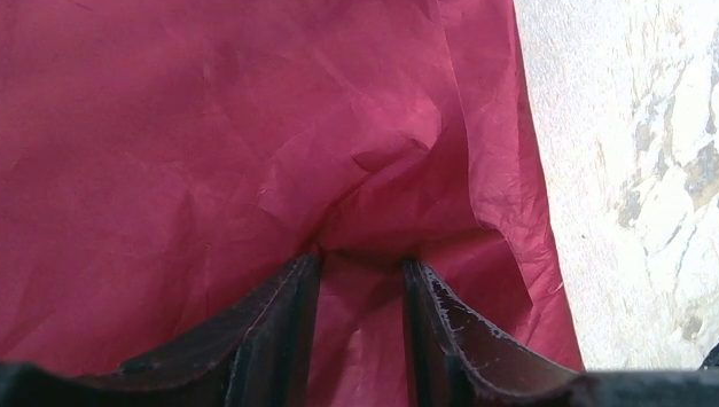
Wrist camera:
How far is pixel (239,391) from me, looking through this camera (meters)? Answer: I'd say 0.077 m.
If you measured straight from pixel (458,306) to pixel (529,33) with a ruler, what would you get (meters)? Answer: They're about 0.109 m apart.
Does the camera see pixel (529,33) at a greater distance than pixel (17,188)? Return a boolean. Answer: True
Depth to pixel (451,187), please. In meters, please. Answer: Maybe 0.147 m.
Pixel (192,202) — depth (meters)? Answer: It's about 0.130 m away.
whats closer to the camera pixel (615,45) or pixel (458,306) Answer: Going with pixel (458,306).
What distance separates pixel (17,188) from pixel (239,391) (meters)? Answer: About 0.076 m, straight-line.
